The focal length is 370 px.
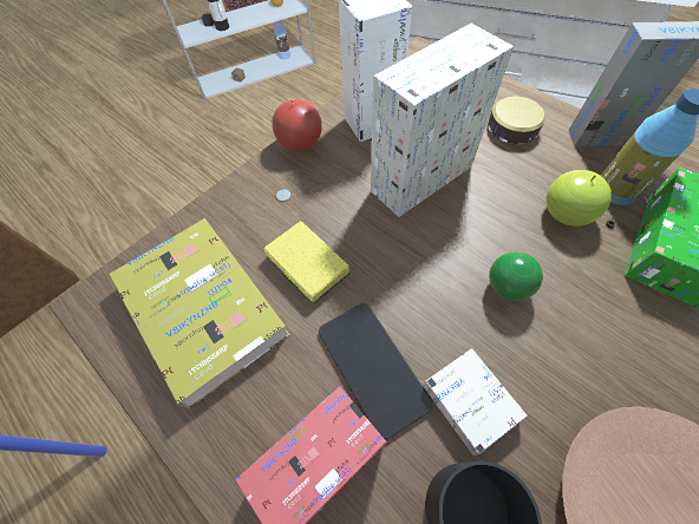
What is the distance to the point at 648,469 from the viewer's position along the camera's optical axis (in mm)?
387

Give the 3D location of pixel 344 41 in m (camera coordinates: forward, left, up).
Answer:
(0.542, 0.007, 0.318)

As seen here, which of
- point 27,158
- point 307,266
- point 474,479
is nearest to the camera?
point 474,479

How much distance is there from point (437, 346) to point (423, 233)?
0.554ft

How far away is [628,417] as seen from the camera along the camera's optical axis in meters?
0.398

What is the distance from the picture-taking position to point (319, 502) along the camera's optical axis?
0.328m

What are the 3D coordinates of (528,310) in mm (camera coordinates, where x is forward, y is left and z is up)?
(482, -230, -63)

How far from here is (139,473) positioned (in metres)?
1.030

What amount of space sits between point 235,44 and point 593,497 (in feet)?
7.745

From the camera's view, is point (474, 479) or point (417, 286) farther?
point (417, 286)

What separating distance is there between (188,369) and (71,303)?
22.2 cm

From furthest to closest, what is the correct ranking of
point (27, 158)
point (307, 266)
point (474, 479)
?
point (27, 158)
point (307, 266)
point (474, 479)

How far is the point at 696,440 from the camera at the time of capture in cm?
38.7

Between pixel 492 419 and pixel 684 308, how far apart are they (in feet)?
1.001

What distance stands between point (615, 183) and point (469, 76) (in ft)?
0.958

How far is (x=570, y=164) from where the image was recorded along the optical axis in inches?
23.71

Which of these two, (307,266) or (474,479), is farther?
(307,266)

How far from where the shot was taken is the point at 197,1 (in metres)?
2.284

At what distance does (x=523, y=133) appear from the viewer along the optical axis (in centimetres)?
60.4

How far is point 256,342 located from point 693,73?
2430 millimetres

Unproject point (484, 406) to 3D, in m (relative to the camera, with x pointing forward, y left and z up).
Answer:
(0.402, -0.146, -0.156)

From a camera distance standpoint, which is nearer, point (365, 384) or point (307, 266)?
point (365, 384)

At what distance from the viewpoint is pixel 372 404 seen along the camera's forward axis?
0.424 metres
